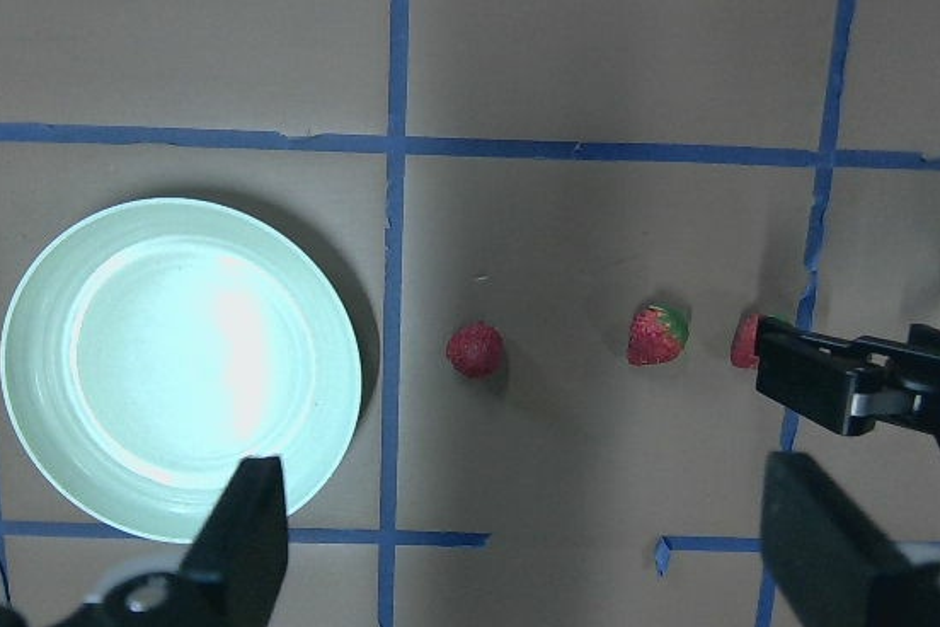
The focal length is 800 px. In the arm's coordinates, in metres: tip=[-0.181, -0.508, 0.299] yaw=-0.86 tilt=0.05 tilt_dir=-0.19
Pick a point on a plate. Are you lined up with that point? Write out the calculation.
Plate: pixel (176, 341)
Where the gripper would land: (478, 259)
Offset right in the image: about -0.172 m
Offset up in the image: about -0.043 m
Image right, in the arm's axes = (cos(yaw), sin(yaw)) = (cos(-0.86), sin(-0.86)) = (0.652, -0.758)
Image up, in the arm's axes = (-sin(yaw), cos(yaw)) = (0.758, 0.652)
Move = offset right * image right + offset up * image up = -0.172 * (0.652, -0.758) + (-0.043) * (0.758, 0.652) = (-0.145, 0.102) m
Goal = tip + move = (-0.181, -0.508) + (-0.145, 0.102) = (-0.326, -0.406) m
Length of the move = sqrt((-0.145)^2 + 0.102^2) = 0.177 m
Lined up (within 0.02 m)? 0.177 >= 0.02, so no
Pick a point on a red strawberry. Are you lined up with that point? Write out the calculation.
Red strawberry: pixel (658, 329)
Where the gripper would land: (478, 259)
Offset right in the image: about 0.096 m
Offset up in the image: about -0.035 m
Image right, in the arm's axes = (cos(yaw), sin(yaw)) = (cos(-0.86), sin(-0.86)) = (0.652, -0.758)
Image up, in the arm's axes = (-sin(yaw), cos(yaw)) = (0.758, 0.652)
Move = offset right * image right + offset up * image up = 0.096 * (0.652, -0.758) + (-0.035) * (0.758, 0.652) = (0.036, -0.096) m
Goal = tip + move = (-0.181, -0.508) + (0.036, -0.096) = (-0.145, -0.604) m
Length of the move = sqrt(0.036^2 + (-0.096)^2) = 0.103 m
Lined up (within 0.02 m)? 0.103 >= 0.02, so no
